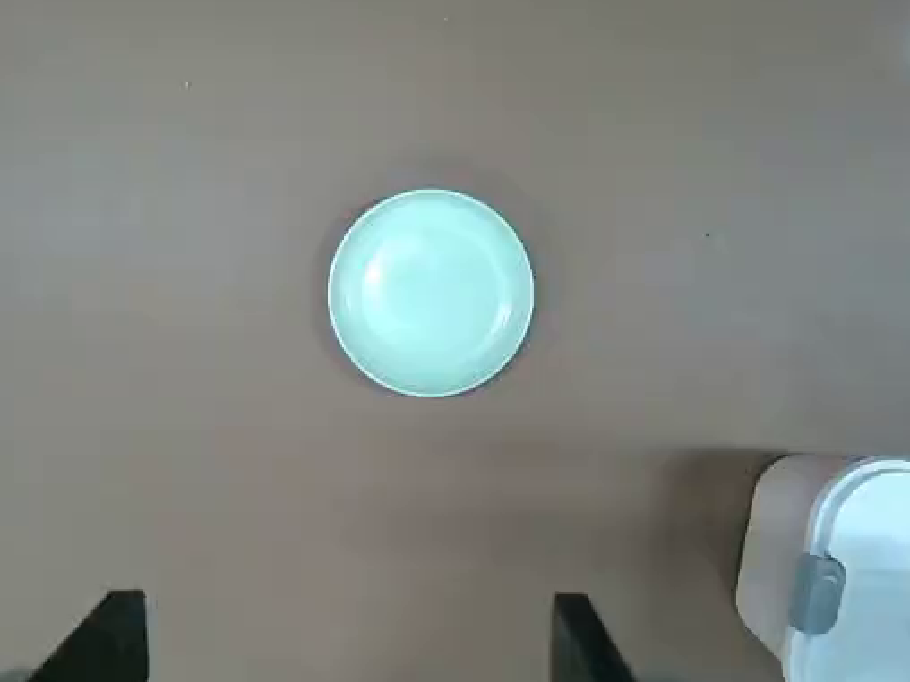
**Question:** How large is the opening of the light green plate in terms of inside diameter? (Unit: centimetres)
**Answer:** 17.8

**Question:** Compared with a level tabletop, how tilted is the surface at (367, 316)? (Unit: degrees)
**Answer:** 10

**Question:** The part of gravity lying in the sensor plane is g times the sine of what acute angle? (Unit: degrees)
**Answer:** 8

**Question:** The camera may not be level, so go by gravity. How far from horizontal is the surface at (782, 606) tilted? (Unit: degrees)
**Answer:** 78

